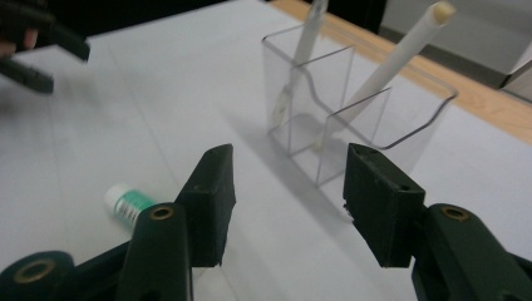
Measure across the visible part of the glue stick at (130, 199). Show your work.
Physical size ≈ 2.3 cm
Edges: (118, 216), (137, 190)
Size in the image = √((137 − 118)² + (216 − 190)²) = 32 px
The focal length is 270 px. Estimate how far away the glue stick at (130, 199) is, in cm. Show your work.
Distance = focal length × physical size ÷ size in the image = 270 × 2.3 ÷ 32 = 19.4 cm
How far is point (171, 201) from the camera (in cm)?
23.4
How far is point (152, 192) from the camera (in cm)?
24.1
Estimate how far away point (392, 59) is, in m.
0.17
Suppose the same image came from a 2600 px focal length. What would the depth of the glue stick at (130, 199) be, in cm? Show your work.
Distance = focal length × physical size ÷ size in the image = 2600 × 2.3 ÷ 32 = 186.9 cm
